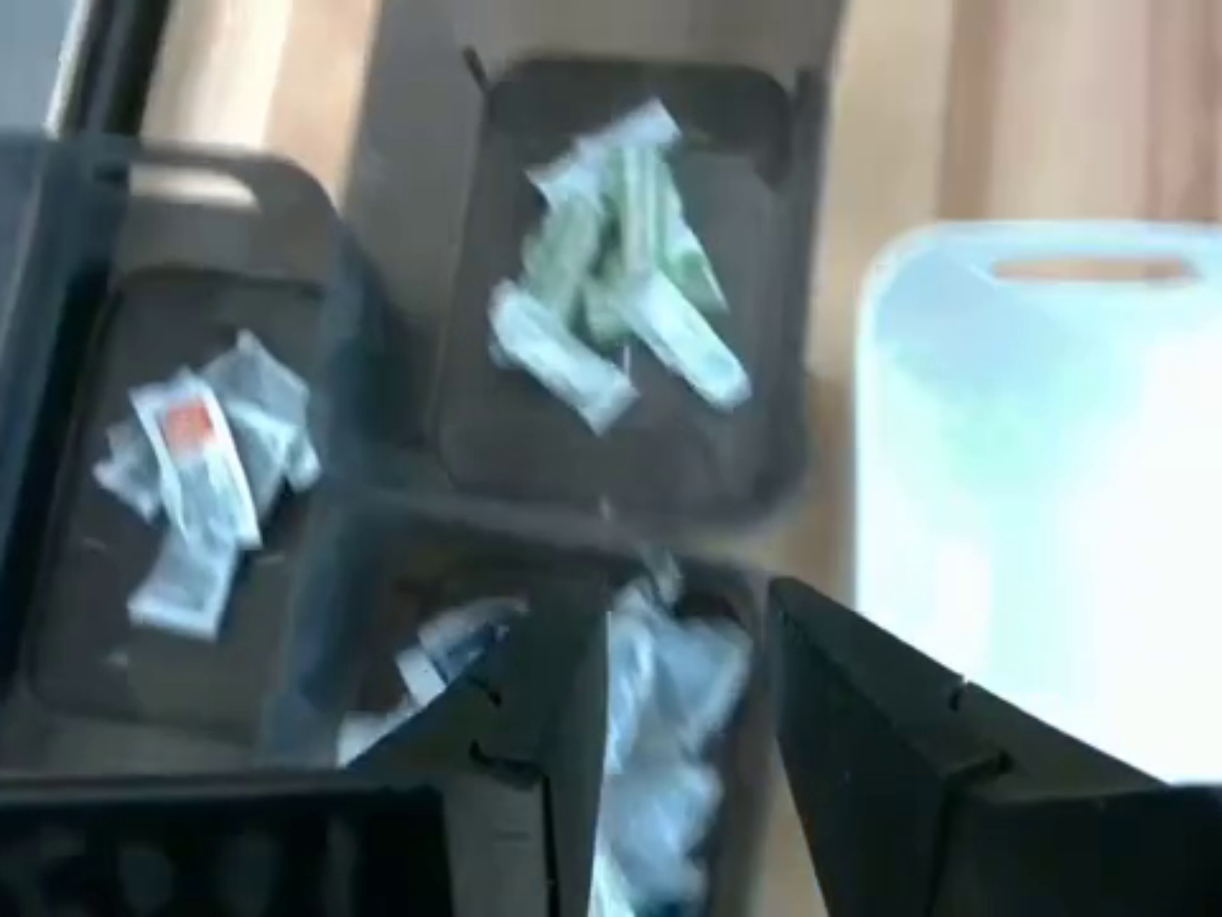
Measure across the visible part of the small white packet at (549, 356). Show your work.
Physical span: about 6.0 cm
Edges: (492, 308), (621, 416)
Apparent span = sqrt((621 - 492)^2 + (416 - 308)^2) = 168 px
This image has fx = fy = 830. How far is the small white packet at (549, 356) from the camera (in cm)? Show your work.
Depth = focal length * physical span / apparent span = 830 * 6.0 / 168 = 29.6 cm
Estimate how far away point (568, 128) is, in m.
0.317
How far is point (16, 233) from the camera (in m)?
0.279
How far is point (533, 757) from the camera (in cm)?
6.2
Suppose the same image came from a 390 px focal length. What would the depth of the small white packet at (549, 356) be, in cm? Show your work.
Depth = focal length * physical span / apparent span = 390 * 6.0 / 168 = 13.9 cm
